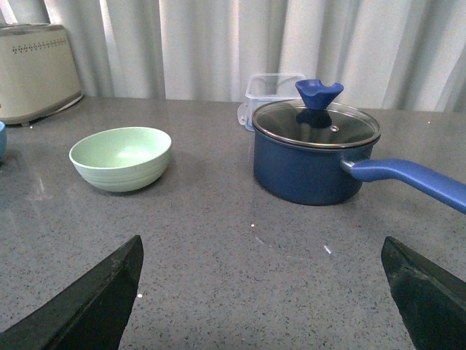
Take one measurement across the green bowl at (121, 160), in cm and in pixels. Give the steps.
Physical size ≈ 12.7 cm
Edges: (70, 159), (169, 159)
Apparent size = 169 − 70 = 99 px
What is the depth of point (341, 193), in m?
0.374
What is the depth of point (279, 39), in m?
0.703
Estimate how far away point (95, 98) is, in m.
0.795
